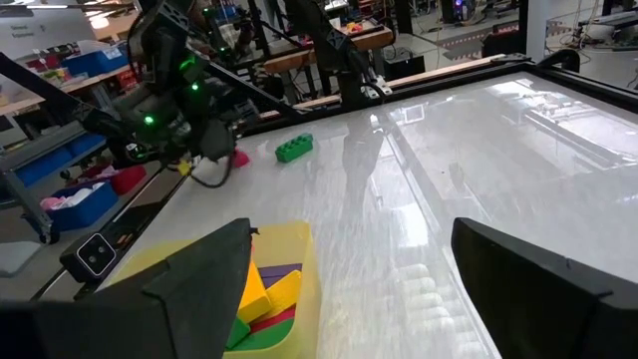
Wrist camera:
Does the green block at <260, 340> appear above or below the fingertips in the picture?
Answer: Below
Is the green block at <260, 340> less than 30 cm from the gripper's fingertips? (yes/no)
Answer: Yes
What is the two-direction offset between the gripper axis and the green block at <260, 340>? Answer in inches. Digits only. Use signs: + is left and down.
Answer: (2.0, 5.3)
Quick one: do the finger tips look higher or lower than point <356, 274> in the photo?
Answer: Higher
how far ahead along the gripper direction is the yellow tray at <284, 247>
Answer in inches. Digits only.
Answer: 6.6
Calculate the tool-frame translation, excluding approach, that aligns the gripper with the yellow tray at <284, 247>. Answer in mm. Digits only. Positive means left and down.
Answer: (42, 111)
